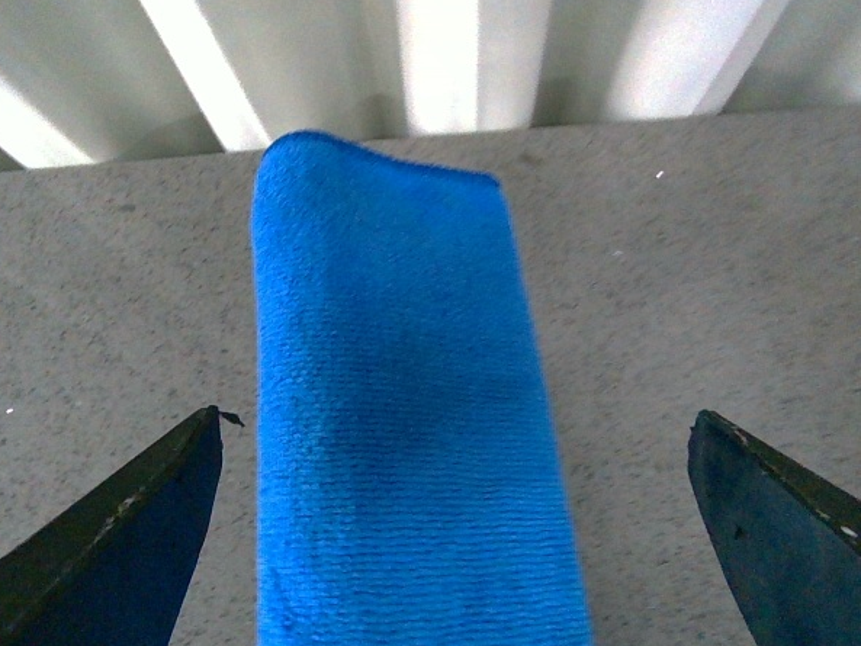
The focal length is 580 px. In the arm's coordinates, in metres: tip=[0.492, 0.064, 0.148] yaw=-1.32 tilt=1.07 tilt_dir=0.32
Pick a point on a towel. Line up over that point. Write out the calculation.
Towel: pixel (414, 520)
Where the gripper would land: (454, 528)
Offset right in the image ≈ -0.012 m
Offset up in the image ≈ 0.002 m
Image right, in the arm's axes = (cos(yaw), sin(yaw)) = (cos(-1.32), sin(-1.32)) = (0.248, -0.969)
Image up, in the arm's axes = (-sin(yaw), cos(yaw)) = (0.969, 0.248)
Move = offset right × image right + offset up × image up = -0.012 × (0.248, -0.969) + 0.002 × (0.969, 0.248) = (-0.001, 0.012) m
Target = tip + move = (0.492, 0.064) + (-0.001, 0.012) = (0.491, 0.076) m
Length of the move = √((-0.001)² + 0.012²) = 0.012 m
Already lined up (within 0.02 m)? 0.012 < 0.02, so yes
